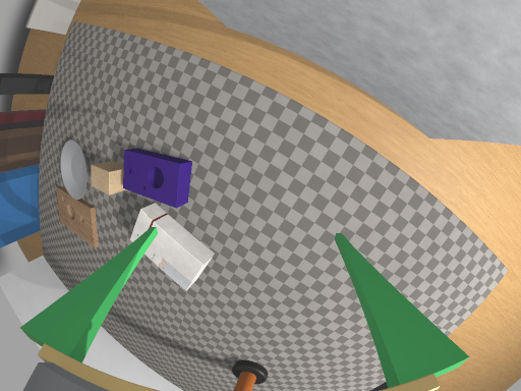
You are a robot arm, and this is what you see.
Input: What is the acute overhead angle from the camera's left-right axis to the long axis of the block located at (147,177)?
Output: Roughly 12°.
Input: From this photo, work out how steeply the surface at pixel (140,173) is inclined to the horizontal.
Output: Roughly 0°.
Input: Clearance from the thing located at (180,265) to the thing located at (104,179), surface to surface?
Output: Roughly 0.070 m.
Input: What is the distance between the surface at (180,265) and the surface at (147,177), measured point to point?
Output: Roughly 0.161 m.
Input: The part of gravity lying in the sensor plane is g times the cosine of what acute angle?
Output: Roughly 69°.
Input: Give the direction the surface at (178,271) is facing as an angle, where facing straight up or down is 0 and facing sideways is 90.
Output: Roughly 0°.
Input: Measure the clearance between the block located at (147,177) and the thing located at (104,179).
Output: Roughly 0.014 m.
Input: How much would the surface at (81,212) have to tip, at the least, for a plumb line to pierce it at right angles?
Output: Roughly 2°.
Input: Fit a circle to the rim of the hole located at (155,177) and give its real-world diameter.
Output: Roughly 0.037 m.
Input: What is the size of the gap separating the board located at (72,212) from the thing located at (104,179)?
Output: Roughly 0.113 m.
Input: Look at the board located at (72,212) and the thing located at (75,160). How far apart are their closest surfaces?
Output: Roughly 0.011 m.
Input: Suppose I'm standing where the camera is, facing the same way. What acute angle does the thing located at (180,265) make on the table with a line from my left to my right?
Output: Roughly 34°.
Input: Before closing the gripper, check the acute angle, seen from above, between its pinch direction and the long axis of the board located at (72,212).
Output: Roughly 12°.
